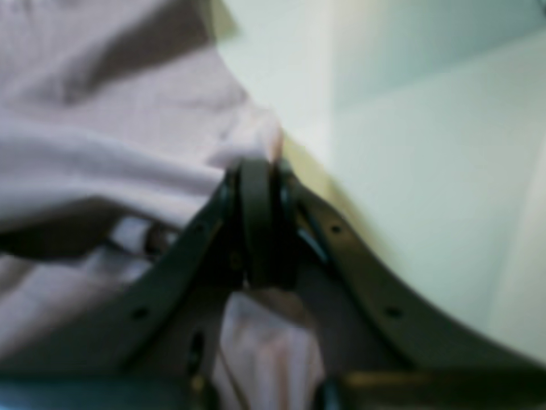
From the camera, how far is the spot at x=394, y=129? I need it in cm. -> Roughly 19.6 centimetres from the viewpoint.
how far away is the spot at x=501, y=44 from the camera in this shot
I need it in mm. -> About 217 millimetres from the camera.
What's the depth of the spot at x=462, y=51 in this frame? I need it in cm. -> Looks like 21.5 centimetres.
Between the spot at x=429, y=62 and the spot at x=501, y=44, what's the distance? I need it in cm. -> The distance is about 5.6 centimetres.
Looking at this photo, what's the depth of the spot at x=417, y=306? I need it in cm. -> Approximately 5.9 centimetres.
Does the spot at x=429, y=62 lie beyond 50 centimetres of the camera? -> No.
